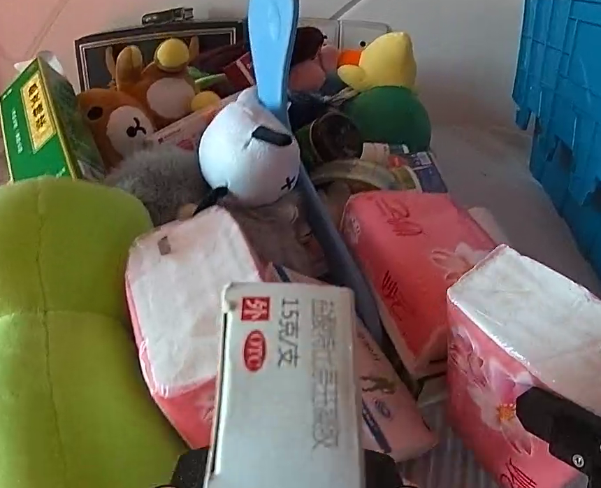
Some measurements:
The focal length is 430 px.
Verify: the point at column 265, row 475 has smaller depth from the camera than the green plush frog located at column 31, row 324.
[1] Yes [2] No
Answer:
1
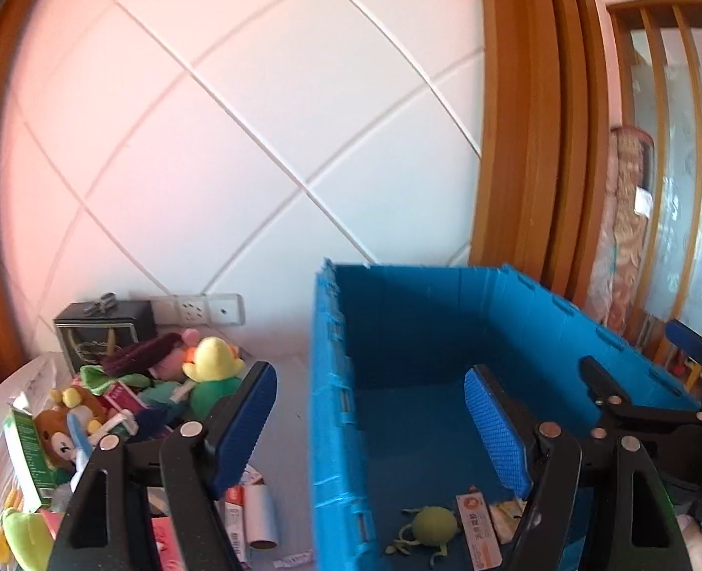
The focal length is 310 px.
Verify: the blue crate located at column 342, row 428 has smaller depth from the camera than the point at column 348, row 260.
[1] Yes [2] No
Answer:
1
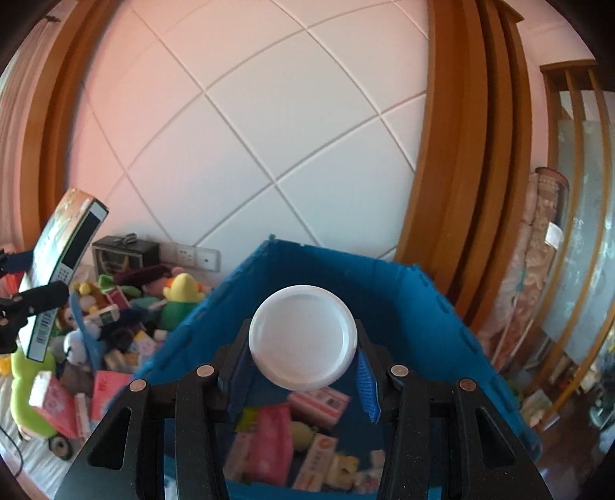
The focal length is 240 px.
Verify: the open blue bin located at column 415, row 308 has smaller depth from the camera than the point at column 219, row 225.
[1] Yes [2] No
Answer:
1
